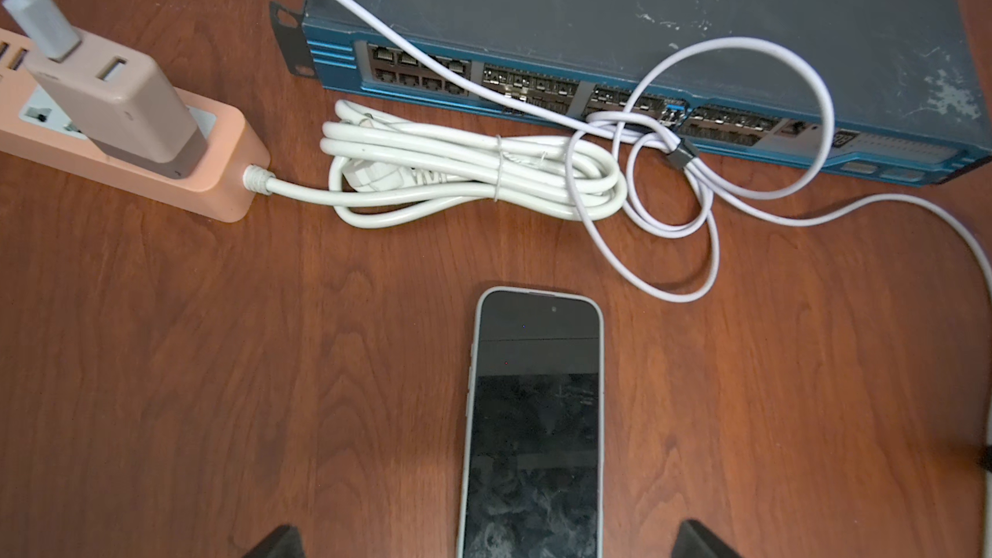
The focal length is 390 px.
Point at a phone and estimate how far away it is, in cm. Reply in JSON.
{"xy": [532, 451], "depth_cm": 20.6}
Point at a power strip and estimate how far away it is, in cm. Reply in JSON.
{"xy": [227, 154], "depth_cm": 19.8}
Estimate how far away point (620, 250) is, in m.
0.251
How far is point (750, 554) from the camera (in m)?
0.220
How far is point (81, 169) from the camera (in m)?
0.203
